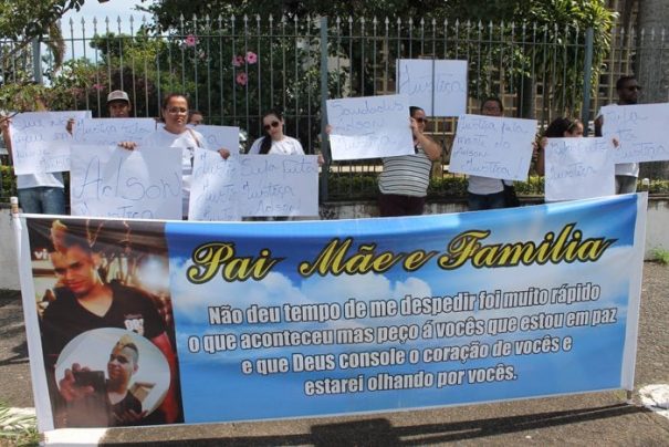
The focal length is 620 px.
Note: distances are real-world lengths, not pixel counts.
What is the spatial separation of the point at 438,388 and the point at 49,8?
3528 mm

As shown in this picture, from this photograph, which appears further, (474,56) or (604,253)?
(474,56)

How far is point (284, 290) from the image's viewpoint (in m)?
3.15

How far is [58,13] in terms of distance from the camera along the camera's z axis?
4.26 meters

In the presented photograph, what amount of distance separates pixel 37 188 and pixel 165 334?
98.7 inches

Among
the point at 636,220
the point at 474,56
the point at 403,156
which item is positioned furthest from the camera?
the point at 474,56

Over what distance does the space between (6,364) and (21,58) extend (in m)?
3.38

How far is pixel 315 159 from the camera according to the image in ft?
15.1

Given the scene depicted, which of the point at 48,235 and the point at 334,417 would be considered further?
the point at 334,417

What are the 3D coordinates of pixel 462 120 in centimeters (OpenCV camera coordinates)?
(101, -82, 488)

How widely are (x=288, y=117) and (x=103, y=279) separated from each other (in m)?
4.22

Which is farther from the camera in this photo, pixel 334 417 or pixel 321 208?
pixel 321 208

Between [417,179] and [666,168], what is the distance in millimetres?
4235

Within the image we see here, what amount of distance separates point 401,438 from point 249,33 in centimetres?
452

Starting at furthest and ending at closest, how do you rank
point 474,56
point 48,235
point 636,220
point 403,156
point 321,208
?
1. point 474,56
2. point 321,208
3. point 403,156
4. point 636,220
5. point 48,235

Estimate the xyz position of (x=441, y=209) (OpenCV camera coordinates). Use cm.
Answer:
(114, -15, 653)

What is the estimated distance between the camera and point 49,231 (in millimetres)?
2994

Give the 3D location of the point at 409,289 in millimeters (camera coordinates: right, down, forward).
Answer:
(398, 348, 3262)

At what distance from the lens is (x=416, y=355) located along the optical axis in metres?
3.31

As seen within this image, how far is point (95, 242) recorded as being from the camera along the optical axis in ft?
9.90

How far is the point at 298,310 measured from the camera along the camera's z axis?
3.16 metres

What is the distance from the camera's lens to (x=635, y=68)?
7777mm

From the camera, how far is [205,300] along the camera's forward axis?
10.1 ft
